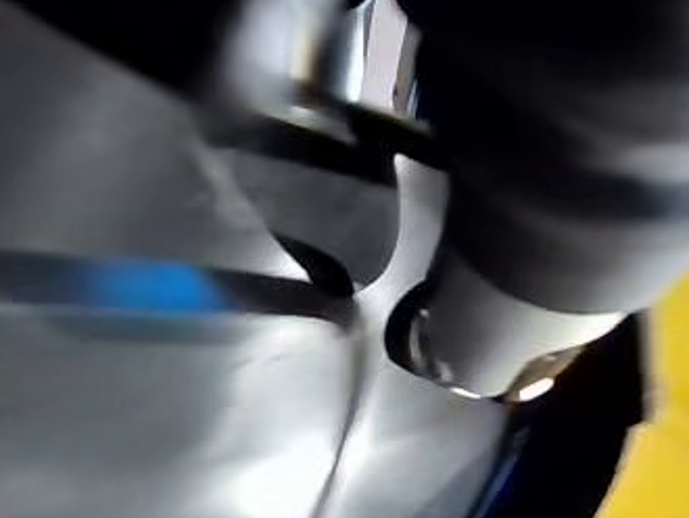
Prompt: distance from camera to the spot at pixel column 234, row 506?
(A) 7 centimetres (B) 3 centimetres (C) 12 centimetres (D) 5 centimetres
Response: (C)

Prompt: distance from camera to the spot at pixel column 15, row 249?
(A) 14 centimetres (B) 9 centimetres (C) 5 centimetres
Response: (B)

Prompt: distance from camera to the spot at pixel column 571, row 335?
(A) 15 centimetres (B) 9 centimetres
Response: (B)

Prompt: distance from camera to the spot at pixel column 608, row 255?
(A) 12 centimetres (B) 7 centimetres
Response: (B)

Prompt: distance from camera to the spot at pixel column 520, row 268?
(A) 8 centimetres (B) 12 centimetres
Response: (A)

